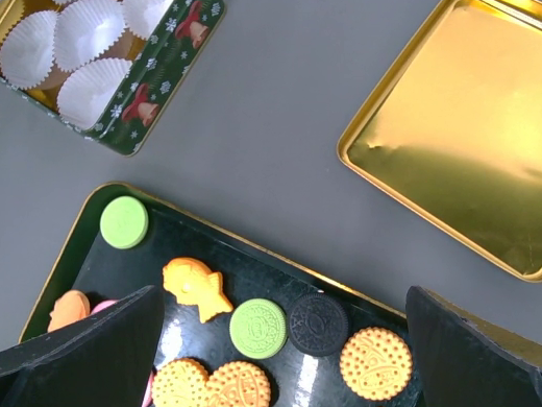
Which way, right or left, should the view swing so the shot moves off the green cookie seen at (257, 330) and onto the orange cookie seen at (375, 359)?
[A] right
[B] left
[A]

Counting sideways only, which of the white paper cup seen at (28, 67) or the orange cookie seen at (375, 359) sits farther from the right side of the frame?
[A] the orange cookie
[B] the white paper cup
[B]

So that the arms' paths don't cross, which object should the right-hand arm in the image handle, the white paper cup or the green cookie seen at (257, 330)?
[A] the green cookie
[B] the white paper cup
[A]

Scanning the photo bottom row first and moving up, which gets encountered earlier, the green cookie seen at (257, 330) or the white paper cup?
[A] the green cookie
[B] the white paper cup
[A]

